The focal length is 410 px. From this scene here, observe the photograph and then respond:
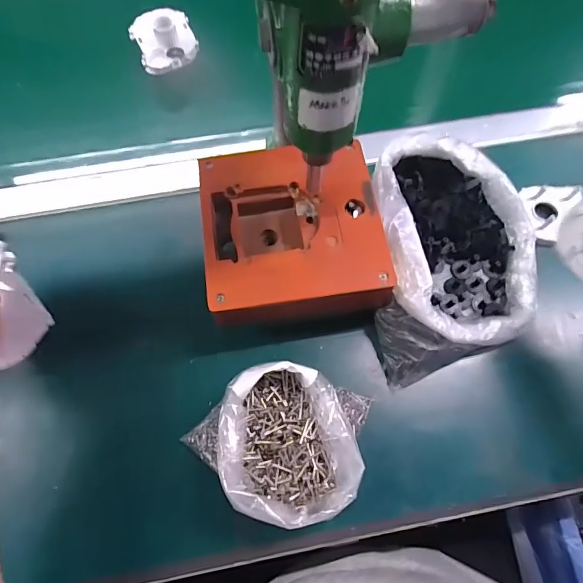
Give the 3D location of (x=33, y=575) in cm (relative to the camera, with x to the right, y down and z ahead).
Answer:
(-20.3, 22.4, 32.1)

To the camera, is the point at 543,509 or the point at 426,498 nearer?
the point at 426,498

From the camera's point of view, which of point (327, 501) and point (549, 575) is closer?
point (327, 501)

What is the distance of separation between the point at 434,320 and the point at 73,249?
0.369 meters

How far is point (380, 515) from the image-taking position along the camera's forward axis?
1.089 ft

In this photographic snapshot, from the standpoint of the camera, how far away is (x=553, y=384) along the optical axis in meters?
0.406

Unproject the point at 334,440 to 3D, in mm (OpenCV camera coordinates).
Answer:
(32, 110, 301)

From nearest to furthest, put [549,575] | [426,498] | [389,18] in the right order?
[389,18]
[426,498]
[549,575]

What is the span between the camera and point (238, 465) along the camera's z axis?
0.290 m

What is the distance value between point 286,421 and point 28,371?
0.818 feet

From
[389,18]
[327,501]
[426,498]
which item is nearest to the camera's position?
[389,18]

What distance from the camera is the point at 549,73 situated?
1188mm

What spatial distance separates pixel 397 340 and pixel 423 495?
0.418 feet

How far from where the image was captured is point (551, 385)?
1.333 feet

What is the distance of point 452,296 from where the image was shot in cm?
38.8

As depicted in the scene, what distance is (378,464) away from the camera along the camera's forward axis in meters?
0.351

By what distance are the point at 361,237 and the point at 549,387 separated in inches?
9.94

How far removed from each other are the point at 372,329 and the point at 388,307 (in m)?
0.032

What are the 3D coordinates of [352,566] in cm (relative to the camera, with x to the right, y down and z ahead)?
(5.6, 25.6, 37.8)

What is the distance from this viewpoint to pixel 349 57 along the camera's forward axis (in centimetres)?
19.3

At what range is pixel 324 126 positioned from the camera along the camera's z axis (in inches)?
9.03

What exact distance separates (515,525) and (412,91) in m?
1.000

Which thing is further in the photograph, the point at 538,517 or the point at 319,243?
the point at 538,517
